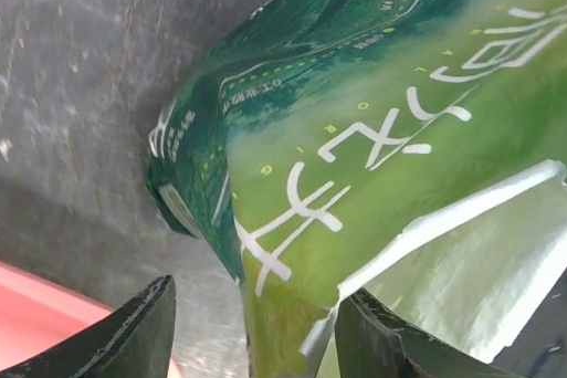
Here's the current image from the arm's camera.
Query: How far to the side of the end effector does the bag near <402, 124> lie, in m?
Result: Right: 0.047 m
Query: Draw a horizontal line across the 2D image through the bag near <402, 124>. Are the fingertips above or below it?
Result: Below
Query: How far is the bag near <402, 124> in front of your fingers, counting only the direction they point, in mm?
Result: 40 mm
